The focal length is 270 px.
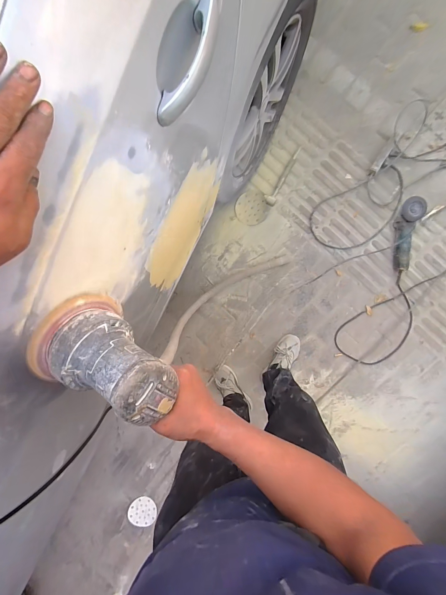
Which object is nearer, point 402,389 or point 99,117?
point 99,117

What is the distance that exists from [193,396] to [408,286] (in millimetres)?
1246

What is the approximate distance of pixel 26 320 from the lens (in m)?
0.331

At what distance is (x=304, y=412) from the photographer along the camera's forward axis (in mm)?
748

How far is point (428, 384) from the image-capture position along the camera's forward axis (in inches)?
50.65

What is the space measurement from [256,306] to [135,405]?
1035 mm

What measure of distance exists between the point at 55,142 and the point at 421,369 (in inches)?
61.43

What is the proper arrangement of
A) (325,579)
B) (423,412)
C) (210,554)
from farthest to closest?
(423,412)
(210,554)
(325,579)

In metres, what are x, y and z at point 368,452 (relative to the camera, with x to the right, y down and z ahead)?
(0.706, 0.748, 1.325)

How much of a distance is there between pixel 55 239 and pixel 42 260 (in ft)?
0.093

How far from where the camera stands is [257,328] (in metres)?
1.313

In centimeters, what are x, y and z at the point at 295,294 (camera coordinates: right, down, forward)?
(33.4, -1.5, 126.6)

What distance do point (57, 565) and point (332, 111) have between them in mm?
2532

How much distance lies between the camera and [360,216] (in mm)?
1221

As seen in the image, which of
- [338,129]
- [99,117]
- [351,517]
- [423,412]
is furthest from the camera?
[423,412]

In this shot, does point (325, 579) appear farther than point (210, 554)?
No

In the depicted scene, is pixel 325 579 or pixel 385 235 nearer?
pixel 325 579

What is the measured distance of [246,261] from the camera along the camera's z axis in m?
1.277

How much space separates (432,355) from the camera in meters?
1.271

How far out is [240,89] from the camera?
52.5cm

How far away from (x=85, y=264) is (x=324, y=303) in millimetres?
1124

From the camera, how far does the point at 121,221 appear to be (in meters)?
0.383

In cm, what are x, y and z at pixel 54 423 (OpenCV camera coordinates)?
(-48.1, 36.0, 78.2)
